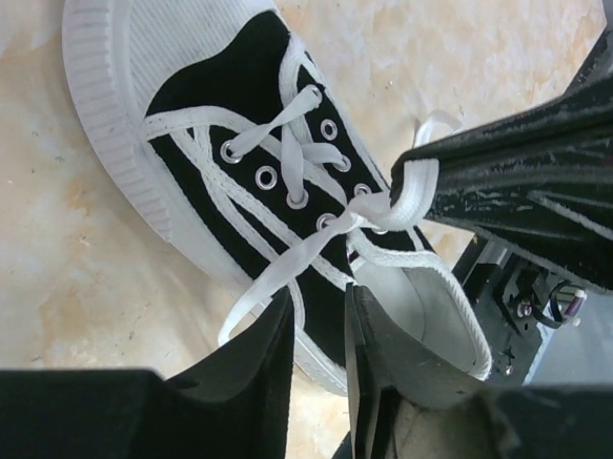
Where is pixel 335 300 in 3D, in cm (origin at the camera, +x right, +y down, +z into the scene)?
(1.2, 2.8, 18.0)

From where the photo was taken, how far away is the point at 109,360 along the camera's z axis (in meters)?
0.19

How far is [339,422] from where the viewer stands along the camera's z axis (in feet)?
0.91

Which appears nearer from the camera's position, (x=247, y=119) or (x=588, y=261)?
(x=588, y=261)

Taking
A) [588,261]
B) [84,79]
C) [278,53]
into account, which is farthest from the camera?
[278,53]

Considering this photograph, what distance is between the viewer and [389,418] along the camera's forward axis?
0.07 meters

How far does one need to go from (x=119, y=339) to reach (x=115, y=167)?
7.4 centimetres

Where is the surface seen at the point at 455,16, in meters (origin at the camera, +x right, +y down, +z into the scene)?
(0.107, -0.153, 0.323)

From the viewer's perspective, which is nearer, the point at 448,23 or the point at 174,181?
the point at 174,181

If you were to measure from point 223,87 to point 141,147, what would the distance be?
0.04 m

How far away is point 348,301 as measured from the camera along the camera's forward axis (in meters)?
0.14

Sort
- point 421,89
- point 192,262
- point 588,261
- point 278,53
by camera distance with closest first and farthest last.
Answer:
point 588,261
point 278,53
point 192,262
point 421,89

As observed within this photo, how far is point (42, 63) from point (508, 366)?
15.26 inches

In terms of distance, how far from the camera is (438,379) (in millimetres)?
77

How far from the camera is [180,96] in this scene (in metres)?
0.16

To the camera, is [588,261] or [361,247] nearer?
[588,261]

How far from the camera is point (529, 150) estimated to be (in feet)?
0.37

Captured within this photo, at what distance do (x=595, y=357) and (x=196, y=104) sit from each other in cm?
54.3

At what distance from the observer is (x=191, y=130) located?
0.17 m

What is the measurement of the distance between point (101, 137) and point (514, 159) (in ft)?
0.46

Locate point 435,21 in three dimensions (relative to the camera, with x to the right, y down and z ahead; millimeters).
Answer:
(89, -143, 310)

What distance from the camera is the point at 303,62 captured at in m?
0.18

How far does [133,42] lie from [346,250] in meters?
0.10
